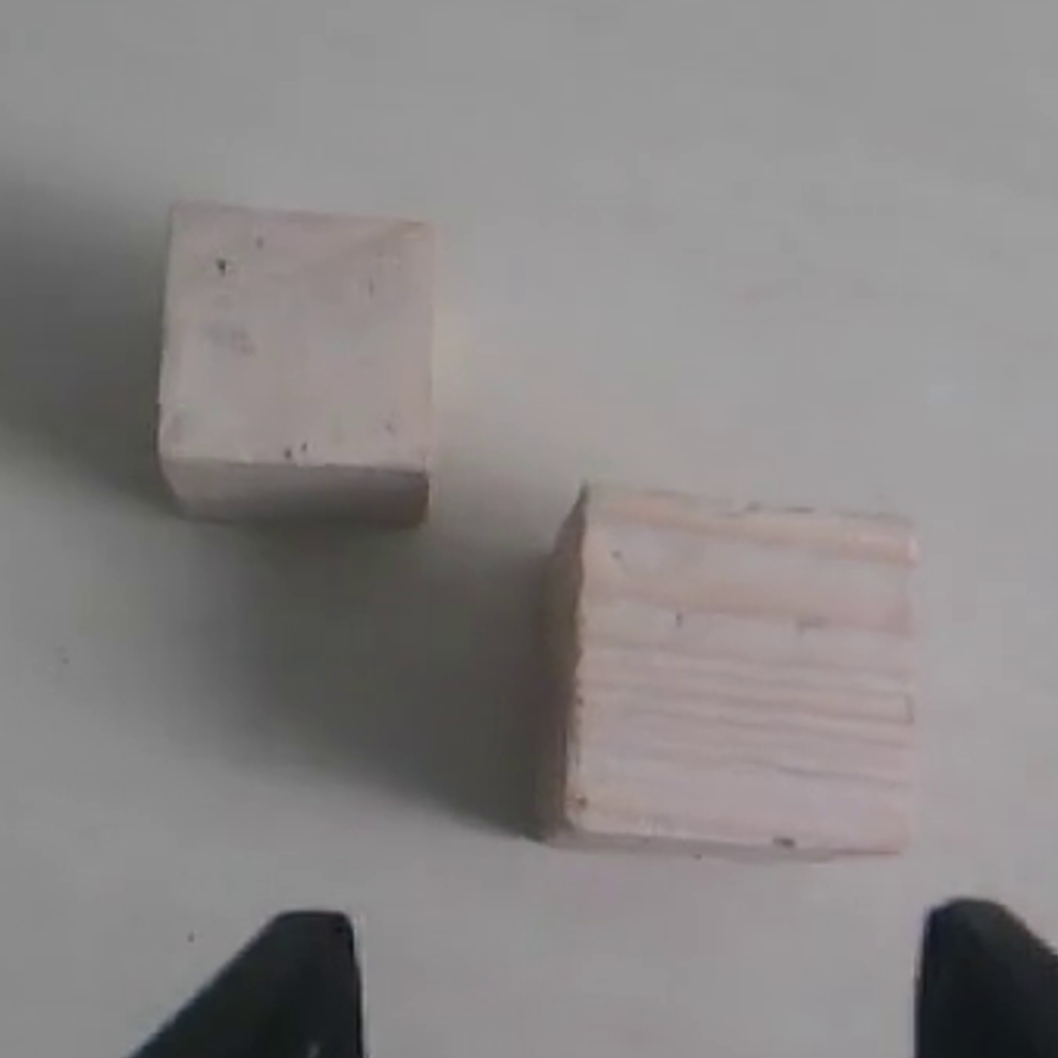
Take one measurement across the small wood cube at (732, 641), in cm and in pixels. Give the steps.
Real size ≈ 5.0 cm
Edges: (726, 854), (737, 507)
Size in pixels = √((737 − 726)² + (854 − 507)²) = 347 px
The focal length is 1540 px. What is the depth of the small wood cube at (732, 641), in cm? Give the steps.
Depth = focal length × real size ÷ size in pixels = 1540 × 5.0 ÷ 347 = 22.2 cm
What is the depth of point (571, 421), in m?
0.28
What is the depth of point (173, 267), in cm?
23.3
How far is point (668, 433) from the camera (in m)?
0.28
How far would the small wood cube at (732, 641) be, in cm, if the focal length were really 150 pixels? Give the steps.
Depth = focal length × real size ÷ size in pixels = 150 × 5.0 ÷ 347 = 2.2 cm
